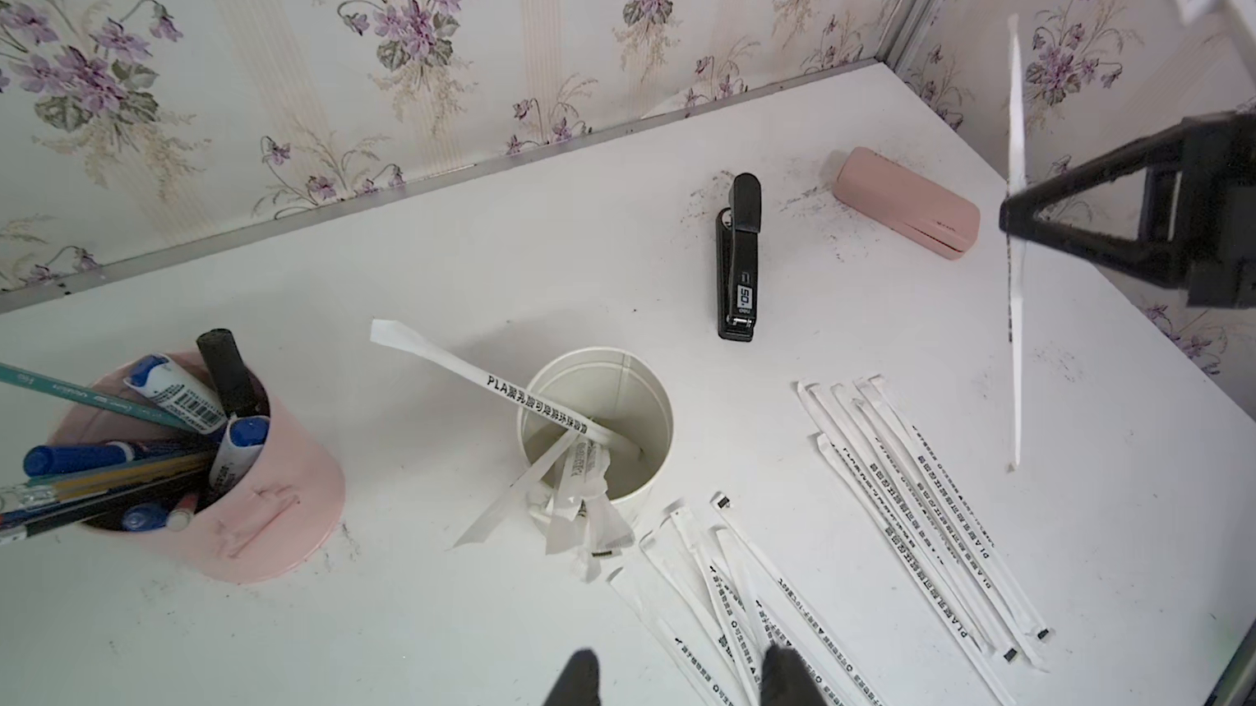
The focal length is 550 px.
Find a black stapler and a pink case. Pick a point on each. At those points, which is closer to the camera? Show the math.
Black stapler: pixel (740, 217), depth ≈ 51.5 cm
Pink case: pixel (882, 190), depth ≈ 61.5 cm
Comparison: 51.5 < 61.5
Closer: black stapler
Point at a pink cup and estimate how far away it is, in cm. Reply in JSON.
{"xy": [263, 528], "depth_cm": 30.0}
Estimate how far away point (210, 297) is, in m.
0.431
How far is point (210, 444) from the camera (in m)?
0.311
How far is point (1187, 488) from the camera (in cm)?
54.0
